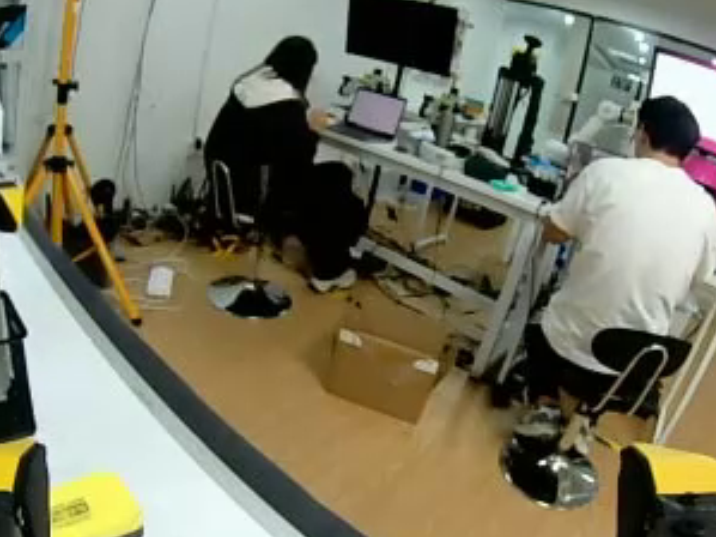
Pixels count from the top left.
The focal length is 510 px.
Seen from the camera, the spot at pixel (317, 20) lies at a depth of 3.314m.
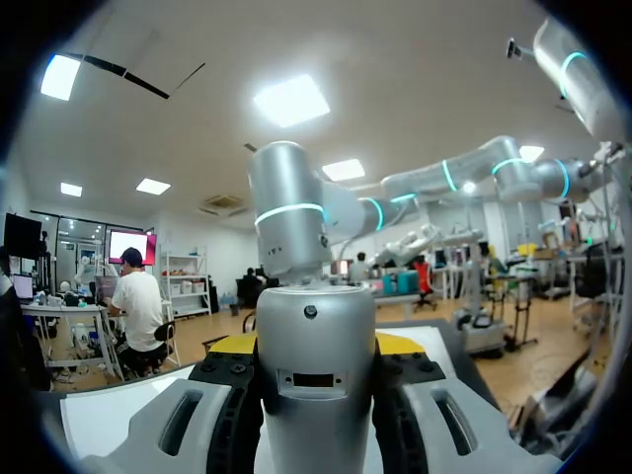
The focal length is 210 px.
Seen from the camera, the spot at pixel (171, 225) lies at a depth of 4.075m.
